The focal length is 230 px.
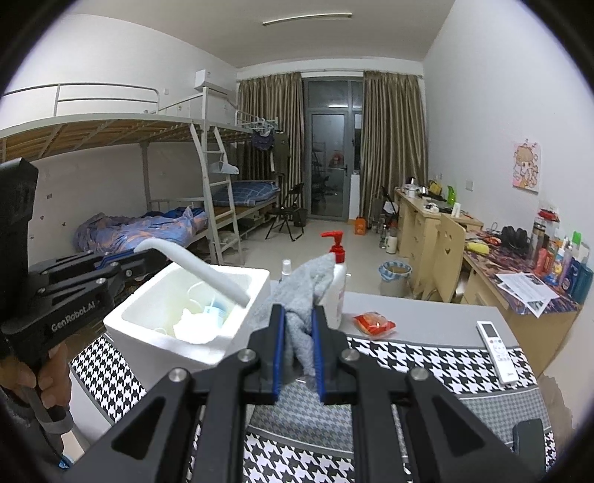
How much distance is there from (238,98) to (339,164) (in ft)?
7.699

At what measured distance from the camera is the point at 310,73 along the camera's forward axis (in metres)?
3.082

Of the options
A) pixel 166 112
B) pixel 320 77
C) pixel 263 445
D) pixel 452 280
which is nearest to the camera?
pixel 263 445

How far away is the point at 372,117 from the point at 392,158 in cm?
76.2

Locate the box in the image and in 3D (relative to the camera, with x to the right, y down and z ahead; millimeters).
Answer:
(256, 277), at (-56, 33, 309)

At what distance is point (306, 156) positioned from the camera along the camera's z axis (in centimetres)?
373.1

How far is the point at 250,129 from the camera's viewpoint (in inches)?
103.62

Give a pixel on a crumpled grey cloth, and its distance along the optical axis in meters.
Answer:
[304, 290], 0.136 meters

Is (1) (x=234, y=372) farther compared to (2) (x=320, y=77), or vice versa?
(2) (x=320, y=77)

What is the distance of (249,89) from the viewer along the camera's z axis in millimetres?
3390

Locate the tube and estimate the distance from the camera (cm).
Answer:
(200,268), 16.6 cm

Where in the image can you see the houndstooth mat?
[426,364]

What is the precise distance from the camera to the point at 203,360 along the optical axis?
0.168 m

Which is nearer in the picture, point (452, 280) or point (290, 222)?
point (452, 280)

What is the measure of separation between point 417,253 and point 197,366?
197.7cm

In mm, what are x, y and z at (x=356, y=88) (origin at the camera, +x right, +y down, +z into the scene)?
(1028, -2845, 3082)

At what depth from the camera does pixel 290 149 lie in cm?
362.1

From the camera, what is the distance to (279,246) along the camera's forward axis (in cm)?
289.7

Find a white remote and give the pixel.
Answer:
(498,349)

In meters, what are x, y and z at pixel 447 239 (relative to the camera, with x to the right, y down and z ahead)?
(0.787, -0.072, 1.003)

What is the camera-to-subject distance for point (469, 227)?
142.3cm

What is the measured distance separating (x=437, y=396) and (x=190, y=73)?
3.881m

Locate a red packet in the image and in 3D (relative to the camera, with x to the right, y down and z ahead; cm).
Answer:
[375,323], at (15.3, 13.8, 41.5)
